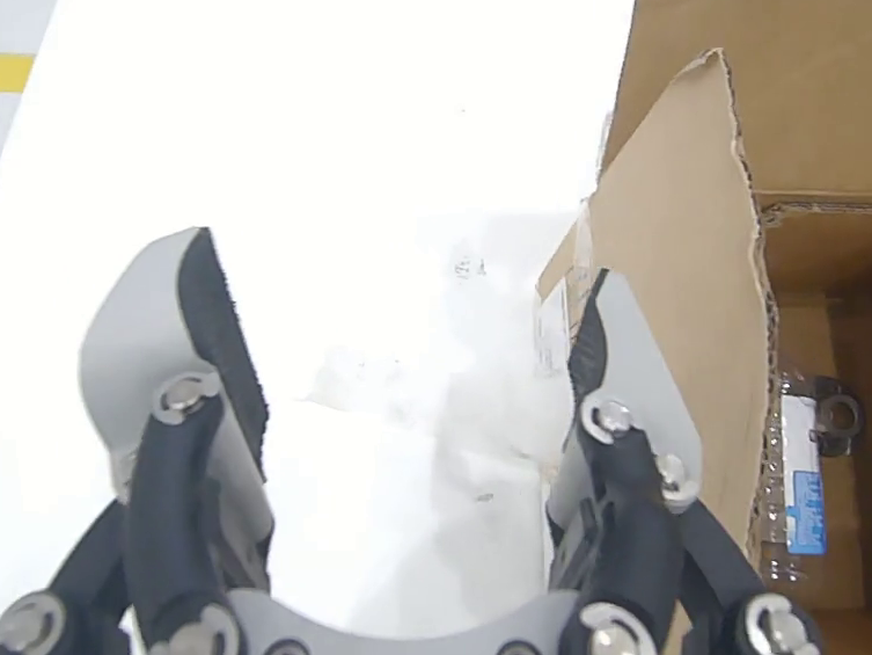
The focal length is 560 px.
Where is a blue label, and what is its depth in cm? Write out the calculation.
Pixel: (806, 516)
Opposite edges: (806, 471), (806, 554)
Size in pixels = 554 - 471 = 83 px
Actual size: about 4.8 cm
Depth = focal length * actual size / size in pixels = 560 * 4.8 / 83 = 32.4 cm
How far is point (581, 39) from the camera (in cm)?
48.3
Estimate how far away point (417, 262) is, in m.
0.431
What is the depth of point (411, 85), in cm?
47.5
